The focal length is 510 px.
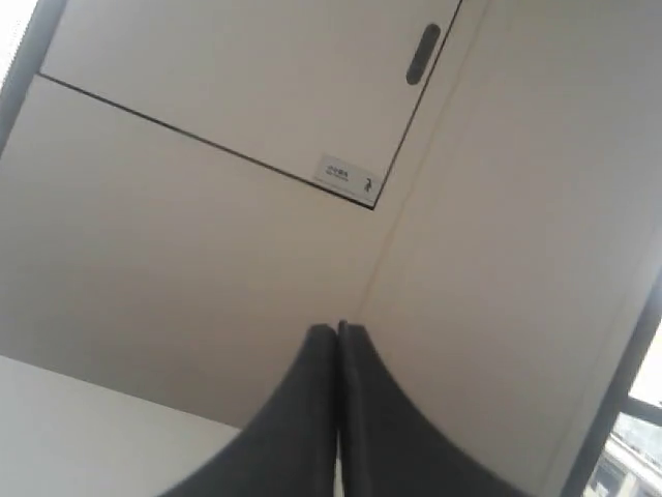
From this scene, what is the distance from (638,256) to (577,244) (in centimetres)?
14.5

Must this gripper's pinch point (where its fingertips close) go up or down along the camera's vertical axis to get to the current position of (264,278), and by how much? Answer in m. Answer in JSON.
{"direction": "down", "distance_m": 0.076}

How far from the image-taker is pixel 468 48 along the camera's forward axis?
3.512 ft

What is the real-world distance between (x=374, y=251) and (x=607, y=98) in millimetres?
600

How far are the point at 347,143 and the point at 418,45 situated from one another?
0.826 feet

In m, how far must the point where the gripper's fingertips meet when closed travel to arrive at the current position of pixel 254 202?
0.937

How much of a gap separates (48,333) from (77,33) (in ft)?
1.921

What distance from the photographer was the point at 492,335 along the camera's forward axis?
3.588ft

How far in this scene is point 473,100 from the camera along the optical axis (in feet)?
3.531

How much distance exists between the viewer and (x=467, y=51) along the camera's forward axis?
1.070 m

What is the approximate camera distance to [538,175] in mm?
1097

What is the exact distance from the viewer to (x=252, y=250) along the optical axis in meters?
1.042

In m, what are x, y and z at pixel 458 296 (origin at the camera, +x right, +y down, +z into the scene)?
(0.276, 0.152, 1.086)

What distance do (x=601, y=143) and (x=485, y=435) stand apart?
0.673 m

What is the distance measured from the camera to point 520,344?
3.610ft

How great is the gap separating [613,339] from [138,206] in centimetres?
105.0

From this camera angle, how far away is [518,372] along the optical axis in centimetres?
110.2

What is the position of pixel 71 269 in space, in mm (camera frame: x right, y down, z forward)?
(-507, 87, 1012)

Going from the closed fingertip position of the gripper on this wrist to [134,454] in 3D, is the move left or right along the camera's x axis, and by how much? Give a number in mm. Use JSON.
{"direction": "left", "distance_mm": 221}

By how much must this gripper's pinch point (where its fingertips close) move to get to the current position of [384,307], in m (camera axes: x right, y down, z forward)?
(0.114, 0.140, 0.953)

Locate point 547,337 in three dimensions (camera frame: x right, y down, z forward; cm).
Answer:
(47.1, 24.1, 110.7)

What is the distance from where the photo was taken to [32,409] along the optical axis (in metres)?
0.588
